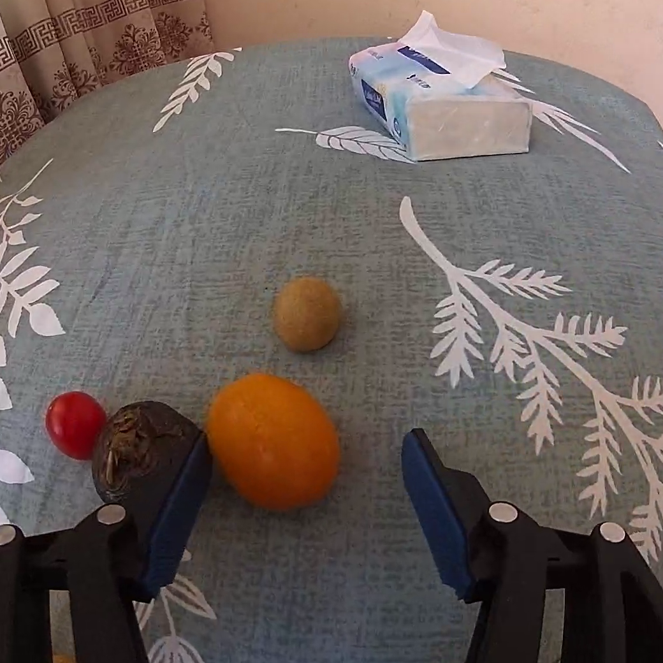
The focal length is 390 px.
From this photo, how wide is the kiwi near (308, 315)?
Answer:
Best guess: 0.026 metres.
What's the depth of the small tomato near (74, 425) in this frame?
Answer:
0.123 metres from the camera.
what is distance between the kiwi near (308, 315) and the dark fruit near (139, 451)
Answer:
I get 0.074 metres.
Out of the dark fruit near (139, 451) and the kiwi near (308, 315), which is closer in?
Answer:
Closer: the dark fruit
